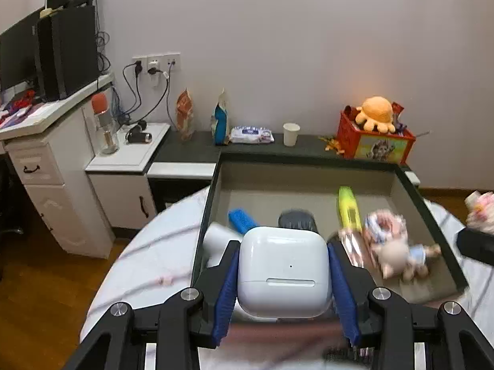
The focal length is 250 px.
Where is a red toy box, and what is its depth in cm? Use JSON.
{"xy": [376, 141], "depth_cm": 101.2}
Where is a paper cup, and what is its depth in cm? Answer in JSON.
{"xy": [290, 134], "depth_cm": 107.8}
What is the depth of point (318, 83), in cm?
106.9
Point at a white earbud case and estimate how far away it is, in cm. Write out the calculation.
Pixel: (283, 273)
Endpoints: (238, 272), (330, 273)
Span in the image = sqrt((330 - 238)^2 + (273 - 272)^2) = 92 px
Physical span: about 4.0 cm
Distance from the camera = focal length * physical span / span in the image = 250 * 4.0 / 92 = 10.9 cm
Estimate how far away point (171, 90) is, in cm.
100.8
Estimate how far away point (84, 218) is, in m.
0.778
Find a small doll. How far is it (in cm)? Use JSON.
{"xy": [400, 256], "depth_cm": 25.0}
